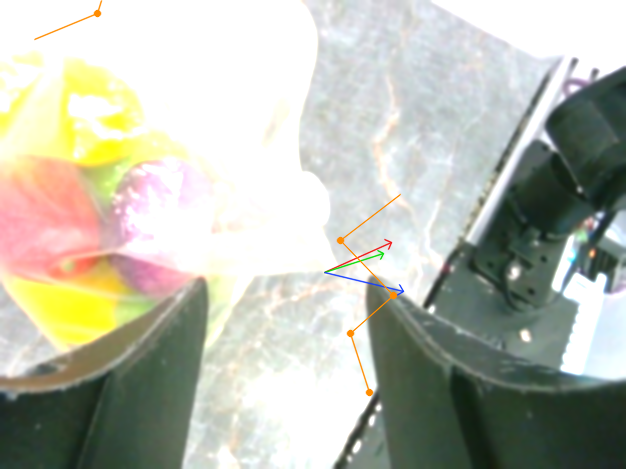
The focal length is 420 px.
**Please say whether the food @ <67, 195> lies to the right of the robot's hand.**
nope

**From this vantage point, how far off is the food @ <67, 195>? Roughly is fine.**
8 in

